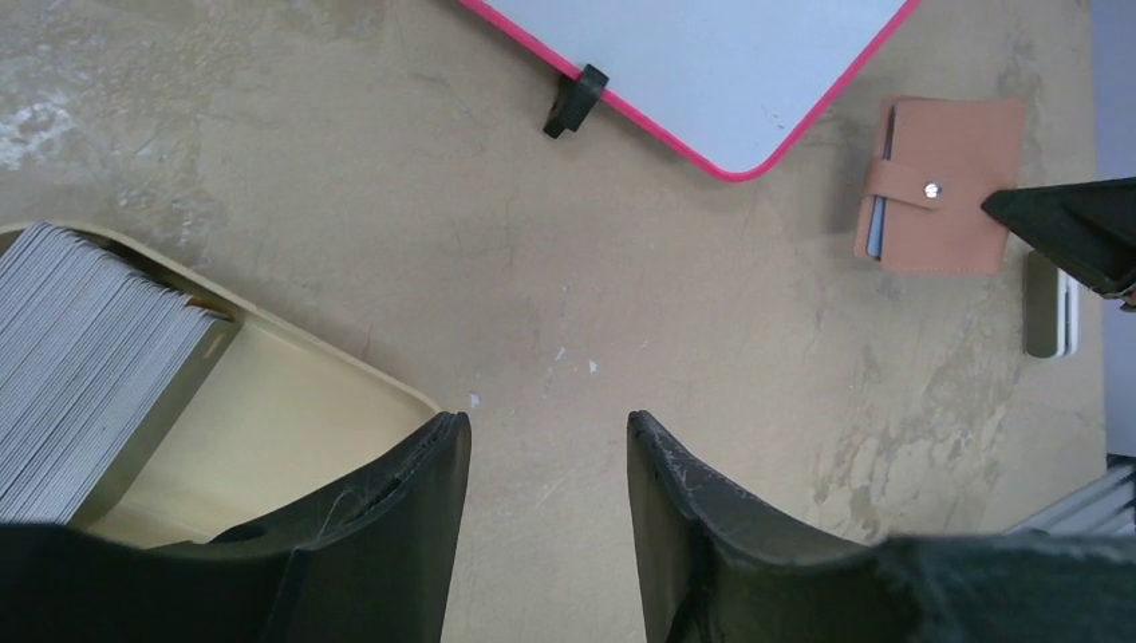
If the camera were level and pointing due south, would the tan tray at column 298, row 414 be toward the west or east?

east

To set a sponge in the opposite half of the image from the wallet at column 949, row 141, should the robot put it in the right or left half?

left

